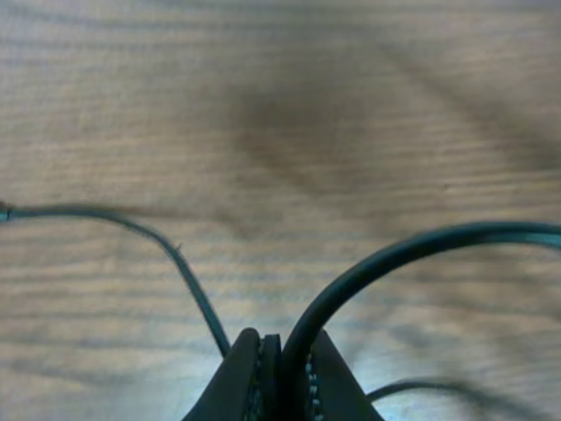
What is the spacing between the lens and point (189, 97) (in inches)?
9.69

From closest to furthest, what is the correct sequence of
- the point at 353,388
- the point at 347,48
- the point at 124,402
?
the point at 353,388
the point at 124,402
the point at 347,48

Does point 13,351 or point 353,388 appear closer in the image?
point 353,388

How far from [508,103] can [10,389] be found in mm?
329

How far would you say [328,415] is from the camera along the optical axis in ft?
0.195

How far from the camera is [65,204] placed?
23.9 cm

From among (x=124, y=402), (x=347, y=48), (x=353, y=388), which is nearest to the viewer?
(x=353, y=388)

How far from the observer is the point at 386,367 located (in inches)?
8.88

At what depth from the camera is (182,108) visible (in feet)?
0.805

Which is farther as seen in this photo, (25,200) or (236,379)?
(25,200)

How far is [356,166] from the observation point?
0.787 feet

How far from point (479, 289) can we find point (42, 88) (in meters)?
0.283

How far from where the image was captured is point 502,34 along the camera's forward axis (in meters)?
0.250

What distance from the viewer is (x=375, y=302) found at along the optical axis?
230mm

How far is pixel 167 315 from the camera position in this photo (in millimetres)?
230

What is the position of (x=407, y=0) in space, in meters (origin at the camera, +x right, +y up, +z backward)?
(0.079, 0.131, -0.253)

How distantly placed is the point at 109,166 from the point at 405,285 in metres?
0.184

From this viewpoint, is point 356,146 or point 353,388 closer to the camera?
point 353,388

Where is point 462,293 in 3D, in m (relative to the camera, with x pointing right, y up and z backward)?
(0.103, -0.047, -0.230)

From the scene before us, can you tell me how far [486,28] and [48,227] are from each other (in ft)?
0.947

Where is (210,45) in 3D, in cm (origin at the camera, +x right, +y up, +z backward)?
(-4.2, 10.1, -25.0)

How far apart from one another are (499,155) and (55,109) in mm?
266

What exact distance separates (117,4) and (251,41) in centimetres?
8.8
